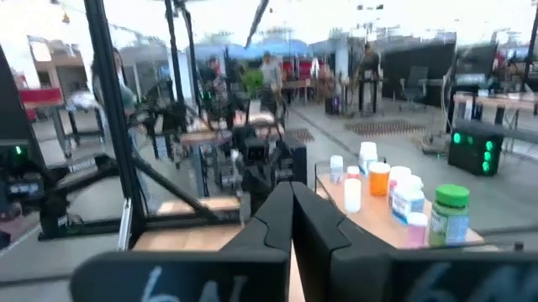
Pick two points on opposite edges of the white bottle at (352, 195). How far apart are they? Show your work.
True span ≈ 6.9 cm
Opposite edges: (352, 179), (352, 212)
Span in pixels = 212 - 179 = 33 px
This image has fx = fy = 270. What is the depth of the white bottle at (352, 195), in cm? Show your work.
Depth = focal length · true span / span in pixels = 270 · 6.9 / 33 = 56.5 cm
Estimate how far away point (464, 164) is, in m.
3.212
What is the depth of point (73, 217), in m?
0.846
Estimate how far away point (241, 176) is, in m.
0.635
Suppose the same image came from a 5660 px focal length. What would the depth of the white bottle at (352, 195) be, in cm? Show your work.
Depth = focal length · true span / span in pixels = 5660 · 6.9 / 33 = 1183.5 cm
